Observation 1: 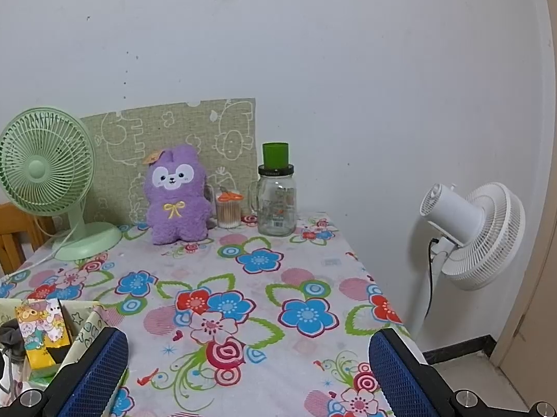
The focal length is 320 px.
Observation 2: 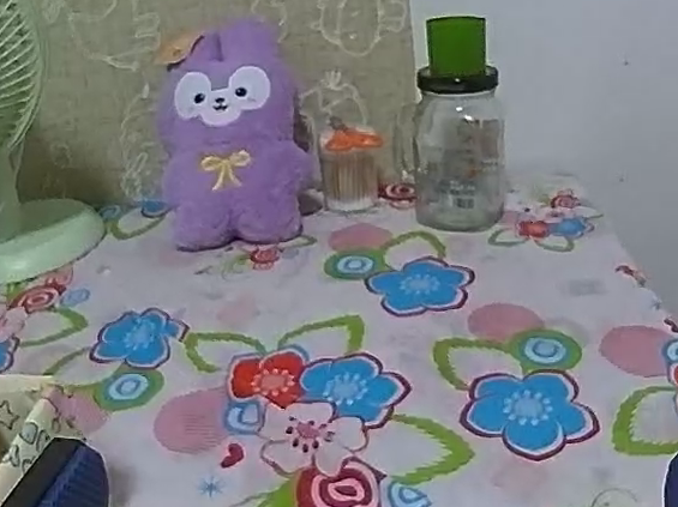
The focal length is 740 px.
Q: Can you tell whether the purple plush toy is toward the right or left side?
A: left
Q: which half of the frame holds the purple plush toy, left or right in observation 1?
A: left
